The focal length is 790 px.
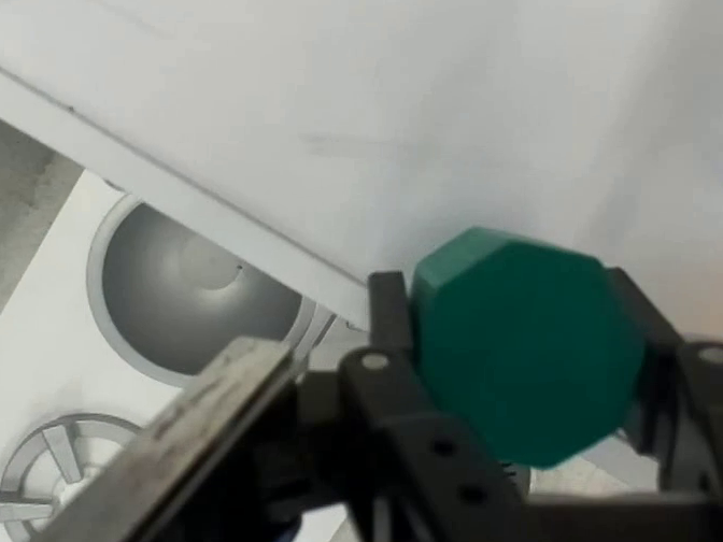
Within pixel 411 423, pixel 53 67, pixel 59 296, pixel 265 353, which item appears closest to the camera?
pixel 411 423

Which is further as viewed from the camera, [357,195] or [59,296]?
[59,296]

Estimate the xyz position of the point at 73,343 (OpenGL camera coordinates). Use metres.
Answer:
(-0.207, -0.052, -0.572)

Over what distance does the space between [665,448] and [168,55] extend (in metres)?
0.12

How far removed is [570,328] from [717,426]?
0.136 ft

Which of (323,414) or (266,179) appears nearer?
(323,414)

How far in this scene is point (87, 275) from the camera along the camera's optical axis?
56.3 centimetres

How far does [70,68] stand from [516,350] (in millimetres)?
110

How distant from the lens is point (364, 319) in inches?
7.22

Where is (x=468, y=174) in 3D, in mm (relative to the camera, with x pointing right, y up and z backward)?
(24, 22, -178)

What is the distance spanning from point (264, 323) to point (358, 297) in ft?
1.33

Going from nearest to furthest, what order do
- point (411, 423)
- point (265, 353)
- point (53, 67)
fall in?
point (411, 423) < point (265, 353) < point (53, 67)

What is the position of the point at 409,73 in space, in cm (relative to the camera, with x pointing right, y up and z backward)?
(1.1, 4.3, -17.2)

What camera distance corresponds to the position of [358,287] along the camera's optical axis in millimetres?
181

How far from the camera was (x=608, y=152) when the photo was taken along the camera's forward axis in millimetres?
179

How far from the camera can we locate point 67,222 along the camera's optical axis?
55.6 cm

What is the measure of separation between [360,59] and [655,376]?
0.09 metres

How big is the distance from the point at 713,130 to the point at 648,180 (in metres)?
0.02

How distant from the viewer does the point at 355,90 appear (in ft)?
0.56

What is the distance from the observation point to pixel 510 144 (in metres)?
0.18

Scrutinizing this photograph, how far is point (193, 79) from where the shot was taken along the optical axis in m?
0.17

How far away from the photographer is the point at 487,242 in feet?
0.50
